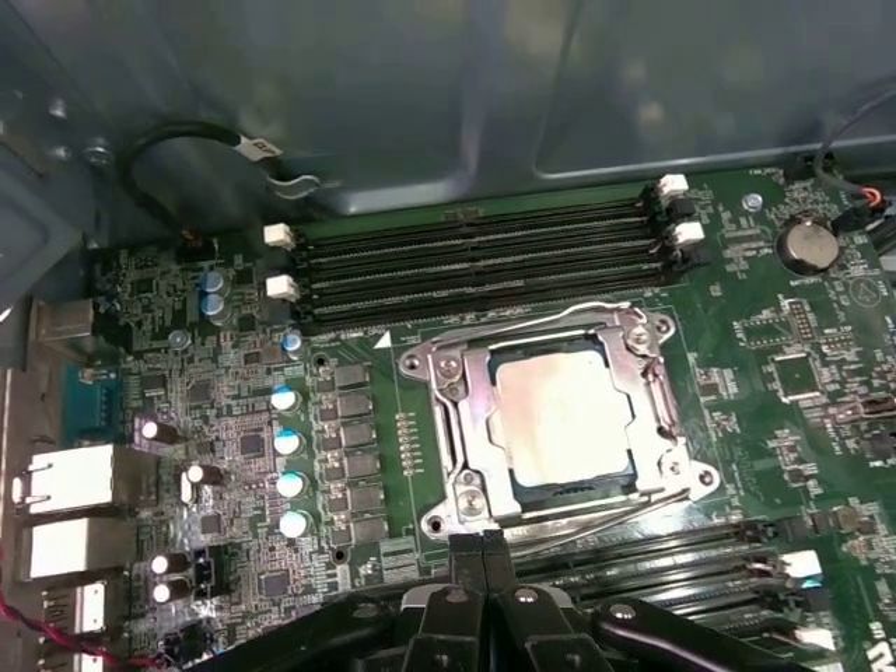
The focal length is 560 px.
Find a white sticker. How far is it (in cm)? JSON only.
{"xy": [256, 150], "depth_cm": 17.5}
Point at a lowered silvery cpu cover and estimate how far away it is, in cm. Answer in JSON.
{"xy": [555, 413], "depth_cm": 18.8}
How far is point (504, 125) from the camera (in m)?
0.185
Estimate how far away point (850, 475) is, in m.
0.193
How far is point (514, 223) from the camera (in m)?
0.214
